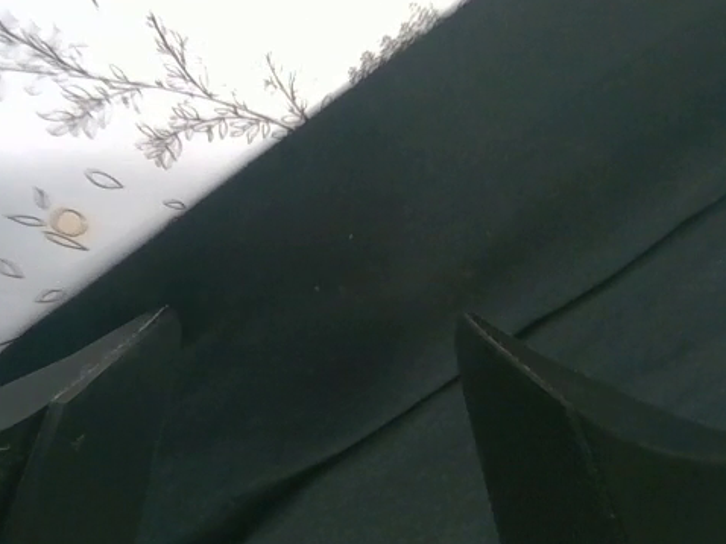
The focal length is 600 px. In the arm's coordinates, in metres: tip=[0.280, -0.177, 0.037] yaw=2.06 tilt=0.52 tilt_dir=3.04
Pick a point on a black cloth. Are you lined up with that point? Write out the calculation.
Black cloth: pixel (577, 166)
Going straight down, the gripper lands at: (290, 284)
Offset right in the picture ~ 0.086 m
Offset up in the picture ~ 0.028 m
Picture right, in the arm's axes = (cos(yaw), sin(yaw)) = (cos(2.06), sin(2.06)) = (-0.470, 0.883)
Picture up, in the arm's axes = (-sin(yaw), cos(yaw)) = (-0.883, -0.470)
Move = offset right * picture right + offset up * picture up = 0.086 * (-0.470, 0.883) + 0.028 * (-0.883, -0.470) = (-0.065, 0.063) m
Target = tip + move = (0.280, -0.177) + (-0.065, 0.063) = (0.215, -0.114) m
Distance to move = sqrt((-0.065)**2 + 0.063**2) = 0.091 m
Lined up (within 0.02 m)? 0.091 >= 0.02, so no
